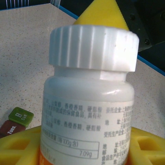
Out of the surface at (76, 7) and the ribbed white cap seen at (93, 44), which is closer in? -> The ribbed white cap seen at (93, 44)
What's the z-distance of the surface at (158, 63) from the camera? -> 624 mm
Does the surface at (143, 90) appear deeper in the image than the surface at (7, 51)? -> Yes
